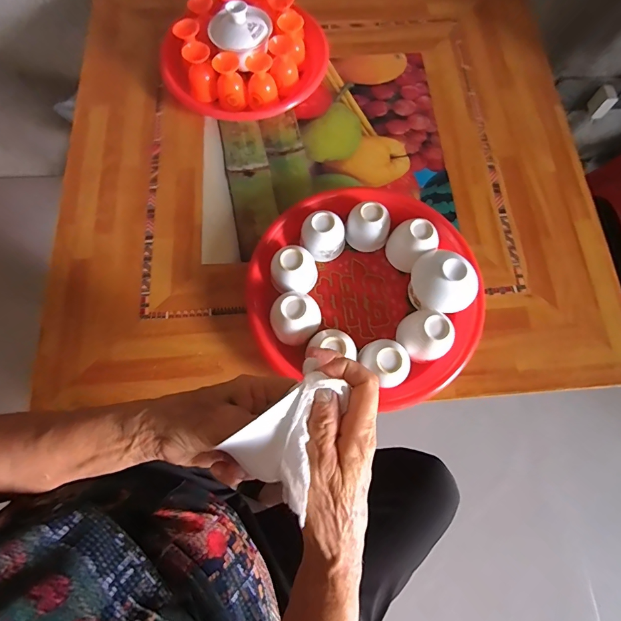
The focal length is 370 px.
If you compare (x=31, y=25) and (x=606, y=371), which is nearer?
(x=606, y=371)

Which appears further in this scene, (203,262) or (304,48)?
(304,48)

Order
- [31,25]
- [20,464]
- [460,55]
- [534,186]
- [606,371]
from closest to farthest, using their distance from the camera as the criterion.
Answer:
[20,464]
[606,371]
[534,186]
[460,55]
[31,25]

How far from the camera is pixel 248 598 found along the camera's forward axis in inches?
13.95

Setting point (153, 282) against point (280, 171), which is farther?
point (280, 171)

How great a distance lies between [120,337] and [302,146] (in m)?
0.332

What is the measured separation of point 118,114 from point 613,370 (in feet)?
2.293

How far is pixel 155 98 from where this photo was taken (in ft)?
1.736

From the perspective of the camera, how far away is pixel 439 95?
0.529 m

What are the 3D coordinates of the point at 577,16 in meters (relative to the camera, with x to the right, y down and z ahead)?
(0.522, -0.574, 0.732)

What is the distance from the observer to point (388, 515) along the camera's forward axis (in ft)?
1.531

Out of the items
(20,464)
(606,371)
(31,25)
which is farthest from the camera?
(31,25)

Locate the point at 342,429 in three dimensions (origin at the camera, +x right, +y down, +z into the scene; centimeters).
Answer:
(2.1, 7.8, 24.5)

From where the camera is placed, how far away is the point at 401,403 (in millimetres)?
379

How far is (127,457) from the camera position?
28.8cm

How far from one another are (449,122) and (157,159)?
1.308 ft

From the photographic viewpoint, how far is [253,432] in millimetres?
237

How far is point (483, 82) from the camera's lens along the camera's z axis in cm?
53.6

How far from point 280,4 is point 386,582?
0.740 meters

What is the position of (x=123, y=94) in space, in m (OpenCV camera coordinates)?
(-0.265, -0.306, 0.531)

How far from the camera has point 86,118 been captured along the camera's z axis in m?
0.518

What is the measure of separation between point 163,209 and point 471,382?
42.1 cm

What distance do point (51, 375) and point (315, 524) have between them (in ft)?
1.115
